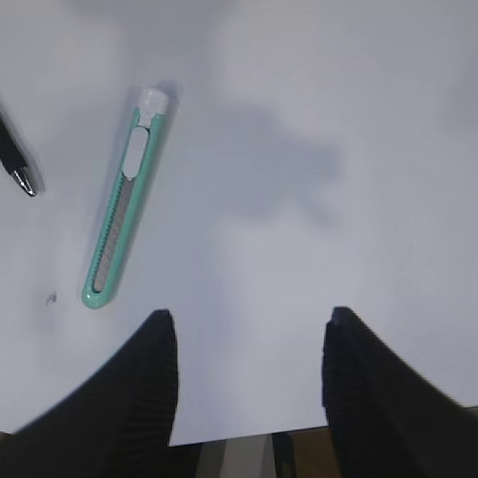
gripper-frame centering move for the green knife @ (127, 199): 2.5 in left and 1.1 in down
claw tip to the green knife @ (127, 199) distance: 6.7 in
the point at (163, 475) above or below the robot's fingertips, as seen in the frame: below
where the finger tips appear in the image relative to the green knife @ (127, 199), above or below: below
